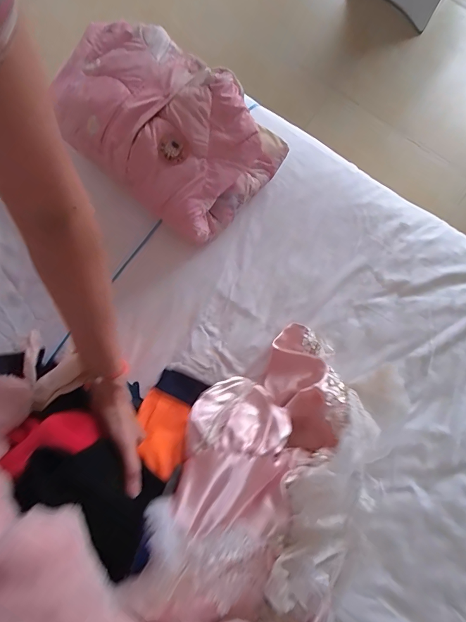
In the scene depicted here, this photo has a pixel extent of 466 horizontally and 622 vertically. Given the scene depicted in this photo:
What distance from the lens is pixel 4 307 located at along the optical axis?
25.30 inches

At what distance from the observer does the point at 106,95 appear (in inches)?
23.44

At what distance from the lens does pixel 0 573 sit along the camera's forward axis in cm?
31.1

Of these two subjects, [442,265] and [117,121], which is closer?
[117,121]

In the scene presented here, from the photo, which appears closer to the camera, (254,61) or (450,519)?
(450,519)

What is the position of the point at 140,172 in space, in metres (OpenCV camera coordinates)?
(-0.152, -0.226, 0.594)

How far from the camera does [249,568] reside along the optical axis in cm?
43.2

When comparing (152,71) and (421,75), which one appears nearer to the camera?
(152,71)

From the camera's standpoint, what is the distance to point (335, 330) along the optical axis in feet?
2.185

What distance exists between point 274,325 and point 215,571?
375 mm

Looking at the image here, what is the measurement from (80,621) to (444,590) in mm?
571

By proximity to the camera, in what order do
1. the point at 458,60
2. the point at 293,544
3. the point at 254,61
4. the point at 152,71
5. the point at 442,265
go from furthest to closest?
the point at 254,61 → the point at 458,60 → the point at 442,265 → the point at 152,71 → the point at 293,544

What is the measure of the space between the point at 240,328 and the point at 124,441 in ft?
0.957

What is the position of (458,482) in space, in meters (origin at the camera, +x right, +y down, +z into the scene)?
(0.380, 0.288, 0.610)

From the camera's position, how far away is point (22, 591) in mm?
306

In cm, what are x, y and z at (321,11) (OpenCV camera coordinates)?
(32.5, -110.5, 133.7)

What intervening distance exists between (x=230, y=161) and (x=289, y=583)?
0.592 m

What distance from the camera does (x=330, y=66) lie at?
1347mm

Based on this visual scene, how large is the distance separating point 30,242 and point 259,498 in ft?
1.315

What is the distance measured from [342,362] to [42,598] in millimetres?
518

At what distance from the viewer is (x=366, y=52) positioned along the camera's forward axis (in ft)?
4.364

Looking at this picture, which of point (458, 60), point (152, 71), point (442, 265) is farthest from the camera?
point (458, 60)

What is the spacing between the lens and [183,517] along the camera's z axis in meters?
0.385
